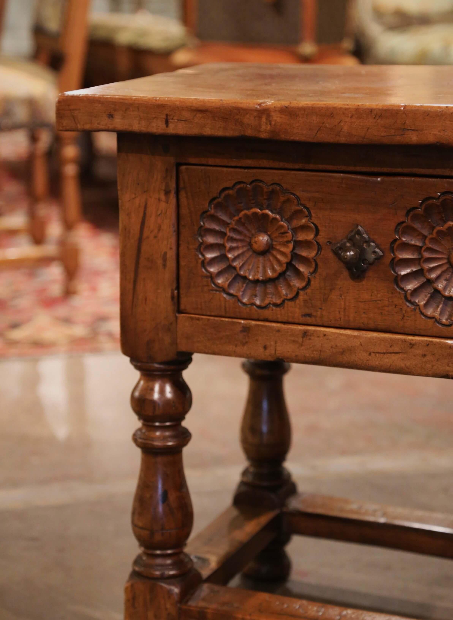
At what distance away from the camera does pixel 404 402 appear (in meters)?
4.37

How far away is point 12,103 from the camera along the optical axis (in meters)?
5.22

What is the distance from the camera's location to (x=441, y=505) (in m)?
3.31

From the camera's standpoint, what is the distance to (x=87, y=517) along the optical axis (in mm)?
3268

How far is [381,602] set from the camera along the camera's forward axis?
2728 mm

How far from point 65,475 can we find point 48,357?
147 cm

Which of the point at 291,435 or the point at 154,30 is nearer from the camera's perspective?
the point at 291,435

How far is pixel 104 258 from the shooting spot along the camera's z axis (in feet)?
23.3

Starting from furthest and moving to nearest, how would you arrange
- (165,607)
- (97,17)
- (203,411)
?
1. (97,17)
2. (203,411)
3. (165,607)

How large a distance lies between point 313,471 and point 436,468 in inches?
10.8

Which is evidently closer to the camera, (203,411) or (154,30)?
(203,411)

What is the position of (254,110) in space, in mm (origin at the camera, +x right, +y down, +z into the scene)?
(29, -208, 1713)

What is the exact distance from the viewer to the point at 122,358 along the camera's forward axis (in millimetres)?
5005

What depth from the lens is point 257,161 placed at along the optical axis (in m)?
1.80

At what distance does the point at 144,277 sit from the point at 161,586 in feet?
1.37

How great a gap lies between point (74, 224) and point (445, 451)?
2506 millimetres

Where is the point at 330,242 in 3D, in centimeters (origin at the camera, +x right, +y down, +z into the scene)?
(11, -7, 178)

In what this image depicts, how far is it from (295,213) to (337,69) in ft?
2.04

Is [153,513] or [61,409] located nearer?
[153,513]

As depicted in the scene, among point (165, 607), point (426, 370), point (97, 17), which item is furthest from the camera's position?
point (97, 17)

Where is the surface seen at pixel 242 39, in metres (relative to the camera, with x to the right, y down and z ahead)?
(0.07, -1.16, 7.04)

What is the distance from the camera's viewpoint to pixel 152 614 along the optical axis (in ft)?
6.94
